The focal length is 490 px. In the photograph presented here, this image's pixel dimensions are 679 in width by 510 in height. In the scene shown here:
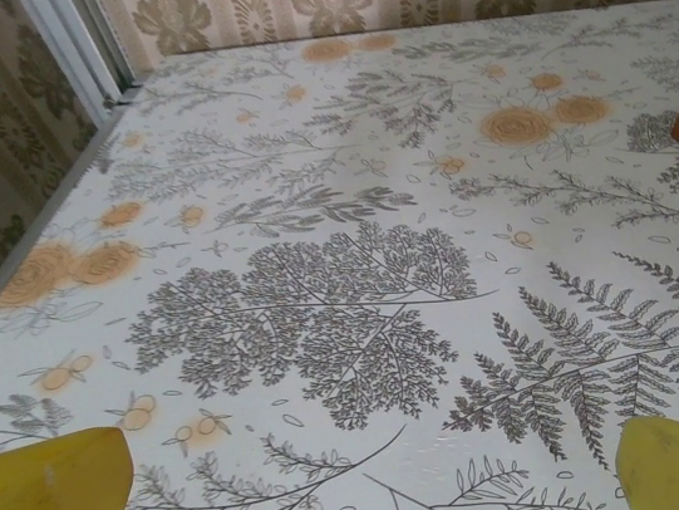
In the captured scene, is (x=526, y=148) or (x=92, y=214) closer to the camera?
(x=526, y=148)

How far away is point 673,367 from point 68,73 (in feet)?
1.603

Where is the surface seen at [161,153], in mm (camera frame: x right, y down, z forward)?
(-117, -66, 329)

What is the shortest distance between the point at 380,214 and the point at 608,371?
0.418 ft

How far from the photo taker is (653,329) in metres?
0.181

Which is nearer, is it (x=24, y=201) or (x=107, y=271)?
(x=107, y=271)

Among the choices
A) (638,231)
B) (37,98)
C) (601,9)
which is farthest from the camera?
(37,98)

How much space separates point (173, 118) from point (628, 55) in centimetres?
31.8

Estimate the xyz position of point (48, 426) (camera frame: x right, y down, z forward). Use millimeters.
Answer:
(-117, 69, 199)

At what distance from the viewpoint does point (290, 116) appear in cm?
33.5

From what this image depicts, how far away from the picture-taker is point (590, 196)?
236 mm

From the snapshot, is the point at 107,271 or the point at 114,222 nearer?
the point at 107,271

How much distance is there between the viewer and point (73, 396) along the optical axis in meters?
0.206

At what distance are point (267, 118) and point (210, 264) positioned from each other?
0.440ft

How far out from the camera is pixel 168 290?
0.787 feet

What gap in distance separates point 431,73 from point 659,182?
17.3cm

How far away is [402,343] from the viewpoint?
19.7 cm

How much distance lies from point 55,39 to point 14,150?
10.8 centimetres

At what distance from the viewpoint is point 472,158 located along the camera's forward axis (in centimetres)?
27.1

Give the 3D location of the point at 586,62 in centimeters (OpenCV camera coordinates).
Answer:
(16.7, -13.0, 32.3)

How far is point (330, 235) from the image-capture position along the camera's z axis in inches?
9.76

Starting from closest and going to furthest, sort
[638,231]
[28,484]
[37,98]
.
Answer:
[28,484]
[638,231]
[37,98]

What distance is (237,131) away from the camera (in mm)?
333
